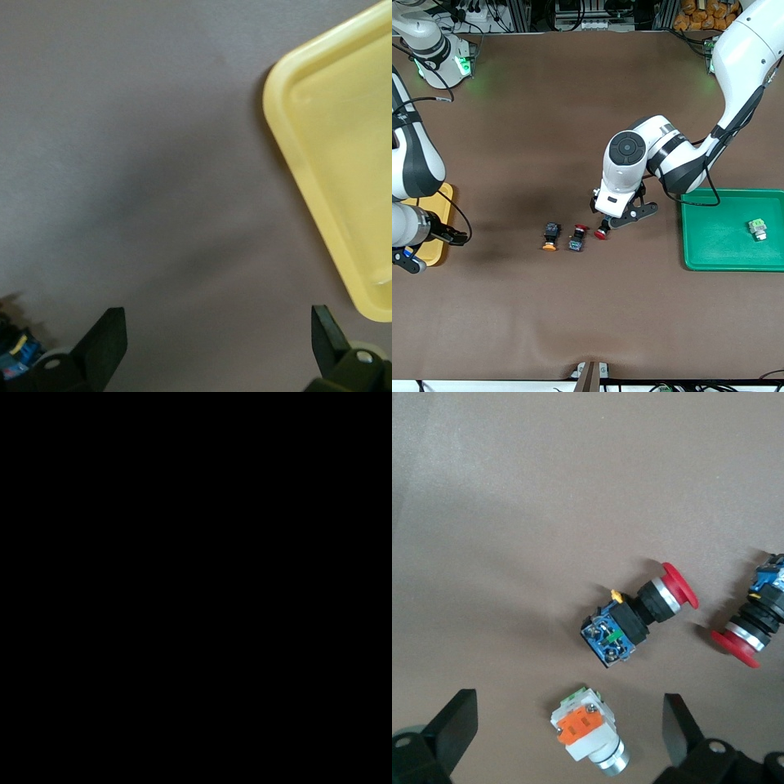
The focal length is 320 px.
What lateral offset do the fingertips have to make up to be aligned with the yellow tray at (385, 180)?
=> Right: 143 millimetres.
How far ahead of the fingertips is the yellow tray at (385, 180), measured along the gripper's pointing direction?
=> 125 millimetres.
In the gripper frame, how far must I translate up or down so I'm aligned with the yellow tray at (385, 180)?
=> Up: 61 millimetres.
